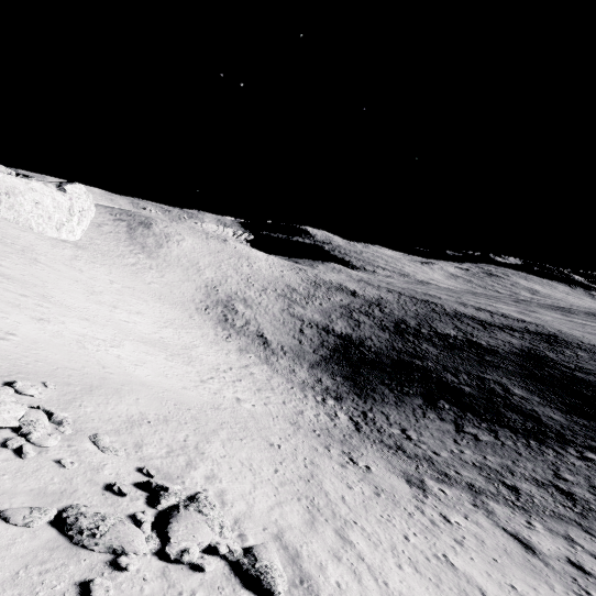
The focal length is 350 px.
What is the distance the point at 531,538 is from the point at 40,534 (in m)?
20.5

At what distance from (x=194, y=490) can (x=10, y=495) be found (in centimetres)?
515

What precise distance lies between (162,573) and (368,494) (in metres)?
12.9

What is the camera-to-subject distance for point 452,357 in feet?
178

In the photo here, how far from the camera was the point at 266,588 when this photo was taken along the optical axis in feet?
30.2

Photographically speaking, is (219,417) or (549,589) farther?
(219,417)

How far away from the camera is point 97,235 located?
56807 mm

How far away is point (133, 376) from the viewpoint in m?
21.7

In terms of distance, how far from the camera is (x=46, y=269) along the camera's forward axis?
32.2 m

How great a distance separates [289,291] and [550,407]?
160 ft

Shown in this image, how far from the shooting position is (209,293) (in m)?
59.9

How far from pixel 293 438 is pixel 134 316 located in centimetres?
2129

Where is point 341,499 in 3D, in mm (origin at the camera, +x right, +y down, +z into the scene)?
(2097, 9557, 17165)

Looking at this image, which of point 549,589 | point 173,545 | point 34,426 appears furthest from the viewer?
point 549,589

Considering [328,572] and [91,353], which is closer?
[328,572]

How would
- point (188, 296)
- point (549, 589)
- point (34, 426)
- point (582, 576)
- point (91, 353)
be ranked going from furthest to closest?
point (188, 296), point (91, 353), point (582, 576), point (549, 589), point (34, 426)

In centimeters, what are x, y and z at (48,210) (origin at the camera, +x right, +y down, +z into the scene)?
(-3137, -1111, 4508)

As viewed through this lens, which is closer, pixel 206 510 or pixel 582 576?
pixel 206 510

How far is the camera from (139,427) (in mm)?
16216

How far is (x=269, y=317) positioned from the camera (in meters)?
59.8

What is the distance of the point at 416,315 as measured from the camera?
3037 inches

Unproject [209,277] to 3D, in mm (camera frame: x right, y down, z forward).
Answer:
(-16180, -3831, 65262)

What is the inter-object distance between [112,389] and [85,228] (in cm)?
4227
